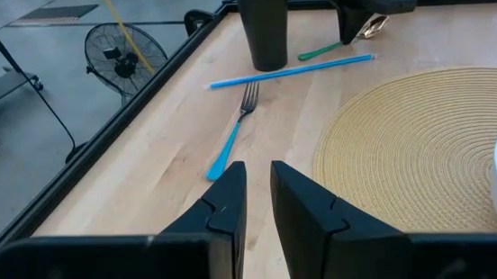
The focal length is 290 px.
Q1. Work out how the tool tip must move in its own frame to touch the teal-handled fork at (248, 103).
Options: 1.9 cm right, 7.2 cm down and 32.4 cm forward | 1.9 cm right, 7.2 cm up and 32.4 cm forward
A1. 1.9 cm right, 7.2 cm down and 32.4 cm forward

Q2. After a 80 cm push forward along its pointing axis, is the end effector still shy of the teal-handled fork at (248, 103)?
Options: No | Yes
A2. No

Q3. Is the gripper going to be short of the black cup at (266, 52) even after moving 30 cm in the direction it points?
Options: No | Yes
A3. Yes

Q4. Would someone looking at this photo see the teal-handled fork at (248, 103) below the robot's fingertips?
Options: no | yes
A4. no

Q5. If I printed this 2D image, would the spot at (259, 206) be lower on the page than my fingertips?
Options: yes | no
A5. yes

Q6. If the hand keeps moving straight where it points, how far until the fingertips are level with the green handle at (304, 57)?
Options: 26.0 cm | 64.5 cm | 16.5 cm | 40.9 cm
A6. 40.9 cm

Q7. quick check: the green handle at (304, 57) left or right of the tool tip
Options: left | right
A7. right

